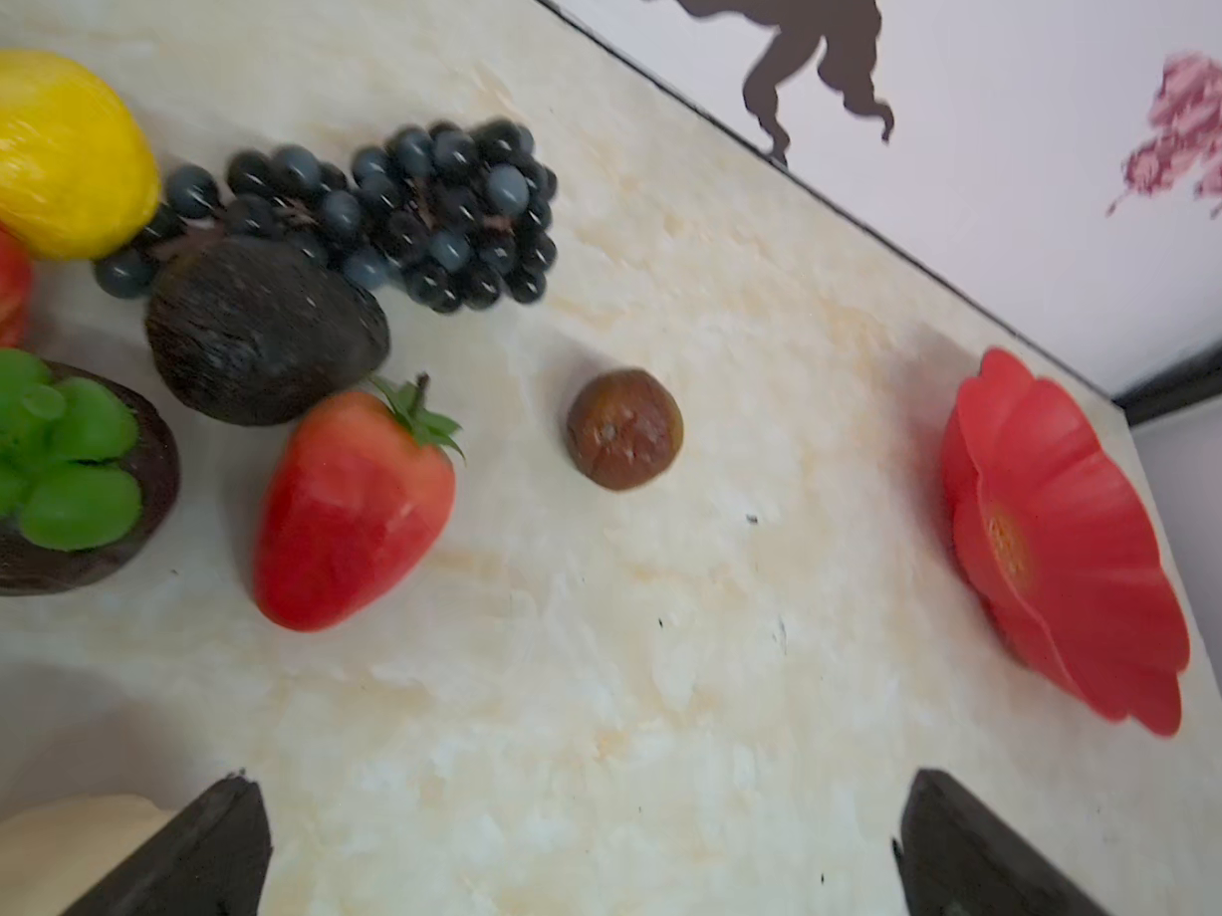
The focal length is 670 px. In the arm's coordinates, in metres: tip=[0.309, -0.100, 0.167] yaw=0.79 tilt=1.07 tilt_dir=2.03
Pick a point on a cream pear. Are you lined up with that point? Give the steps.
Cream pear: pixel (4, 900)
Where the gripper would land if lowered vertically: (325, 830)
Offset right in the image: about -0.071 m
Offset up in the image: about -0.012 m
Image right, in the arm's axes = (cos(yaw), sin(yaw)) = (cos(0.79), sin(0.79)) = (0.704, 0.710)
Image up, in the arm's axes = (-sin(yaw), cos(yaw)) = (-0.710, 0.704)
Move = offset right * image right + offset up * image up = -0.071 * (0.704, 0.710) + (-0.012) * (-0.710, 0.704) = (-0.041, -0.059) m
New position = tip + move = (0.309, -0.100) + (-0.041, -0.059) = (0.268, -0.159) m
Length of the move = sqrt((-0.041)^2 + (-0.059)^2) = 0.072 m
Lined up (within 0.02 m)? 0.072 >= 0.02, so no
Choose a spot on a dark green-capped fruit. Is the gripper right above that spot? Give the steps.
Dark green-capped fruit: pixel (34, 477)
Where the gripper would land if lowered vertically: (325, 830)
Offset right in the image: about -0.092 m
Offset up in the image: about 0.068 m
Image right, in the arm's axes = (cos(yaw), sin(yaw)) = (cos(0.79), sin(0.79)) = (0.704, 0.710)
Image up, in the arm's axes = (-sin(yaw), cos(yaw)) = (-0.710, 0.704)
Move = offset right * image right + offset up * image up = -0.092 * (0.704, 0.710) + 0.068 * (-0.710, 0.704) = (-0.113, -0.017) m
New position = tip + move = (0.309, -0.100) + (-0.113, -0.017) = (0.196, -0.117) m
Length of the move = sqrt((-0.113)^2 + (-0.017)^2) = 0.114 m
Lined up (within 0.02 m)? 0.114 >= 0.02, so no
